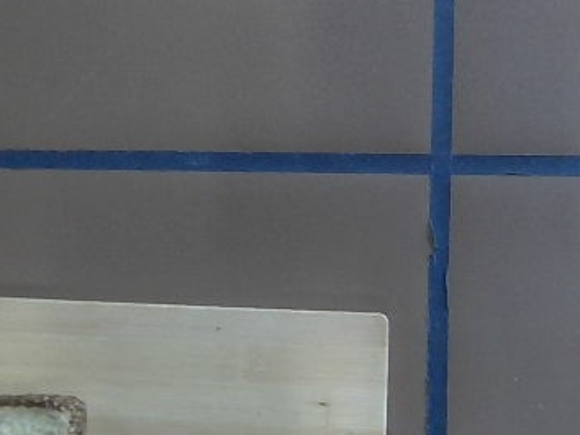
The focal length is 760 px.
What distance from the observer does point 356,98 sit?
38.7cm

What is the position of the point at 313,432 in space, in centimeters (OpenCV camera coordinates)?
(1.1, 10.3, 35.7)

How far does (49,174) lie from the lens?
1.309 ft

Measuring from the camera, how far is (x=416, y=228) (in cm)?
37.5

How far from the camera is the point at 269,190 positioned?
38.6 centimetres

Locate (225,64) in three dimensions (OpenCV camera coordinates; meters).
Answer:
(-0.033, -0.078, 0.396)

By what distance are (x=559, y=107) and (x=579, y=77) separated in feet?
0.059

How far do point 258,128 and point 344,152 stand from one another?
0.151 feet

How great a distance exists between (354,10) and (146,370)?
20.8cm

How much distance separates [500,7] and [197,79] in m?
0.158

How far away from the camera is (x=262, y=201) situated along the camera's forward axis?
38.5 cm

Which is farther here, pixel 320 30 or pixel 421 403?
pixel 320 30

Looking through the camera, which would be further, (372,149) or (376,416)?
(372,149)

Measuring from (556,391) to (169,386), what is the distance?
0.188 metres

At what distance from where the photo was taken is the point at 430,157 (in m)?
0.379

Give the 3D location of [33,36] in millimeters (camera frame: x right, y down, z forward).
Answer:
(-132, -93, 409)

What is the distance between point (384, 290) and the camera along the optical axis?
0.373m

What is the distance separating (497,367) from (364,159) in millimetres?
123

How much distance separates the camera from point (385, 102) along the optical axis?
1.262ft

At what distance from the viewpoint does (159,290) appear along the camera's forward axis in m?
0.385

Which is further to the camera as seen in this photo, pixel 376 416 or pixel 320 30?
pixel 320 30
